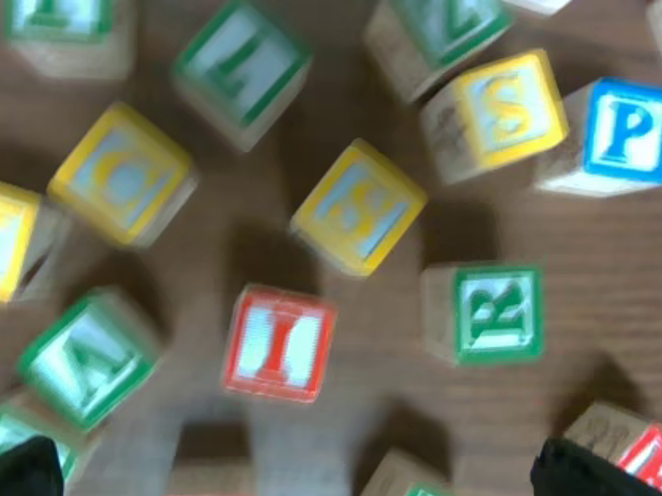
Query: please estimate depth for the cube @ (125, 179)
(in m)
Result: 0.152
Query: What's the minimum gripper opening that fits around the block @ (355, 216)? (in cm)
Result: 3.0
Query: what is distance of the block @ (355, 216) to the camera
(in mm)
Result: 159
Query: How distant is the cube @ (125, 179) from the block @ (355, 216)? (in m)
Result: 0.070
